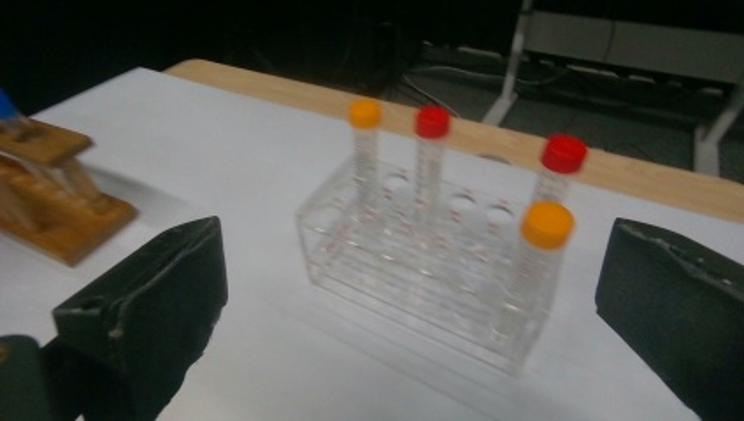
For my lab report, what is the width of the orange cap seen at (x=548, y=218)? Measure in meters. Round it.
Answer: 0.02 meters
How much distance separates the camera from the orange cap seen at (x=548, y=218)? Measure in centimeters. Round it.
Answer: 16 centimeters
